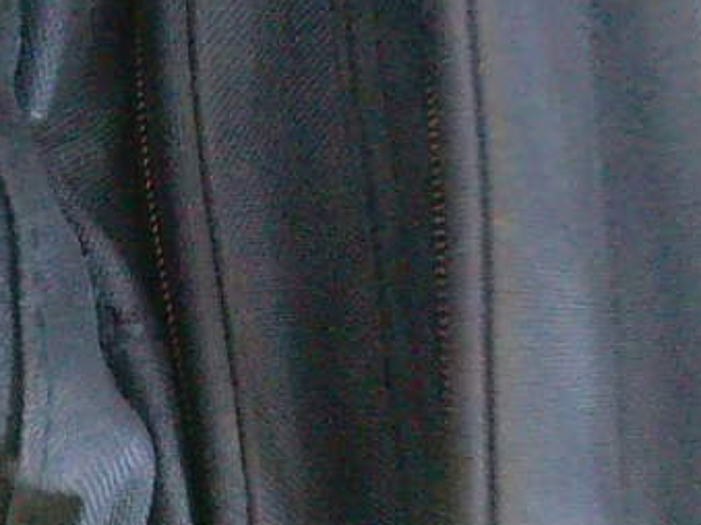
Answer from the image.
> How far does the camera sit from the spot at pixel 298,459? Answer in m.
In this image, the depth of the spot at pixel 298,459 is roughly 0.104 meters.
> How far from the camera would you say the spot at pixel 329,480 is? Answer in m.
The spot at pixel 329,480 has a depth from the camera of 0.104 meters.
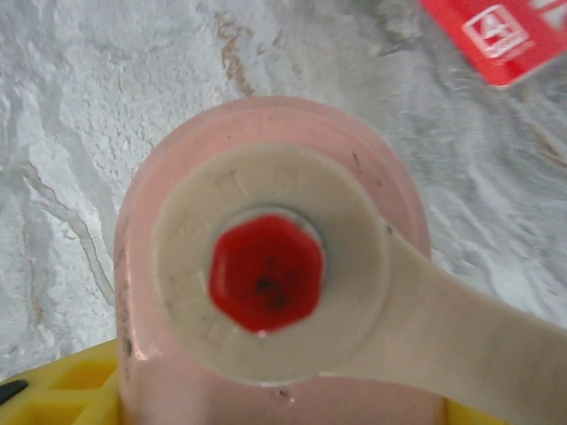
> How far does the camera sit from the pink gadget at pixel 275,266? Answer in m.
In this image, the depth of the pink gadget at pixel 275,266 is roughly 0.050 meters.
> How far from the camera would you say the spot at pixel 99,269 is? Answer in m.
The spot at pixel 99,269 has a depth from the camera of 0.175 meters.
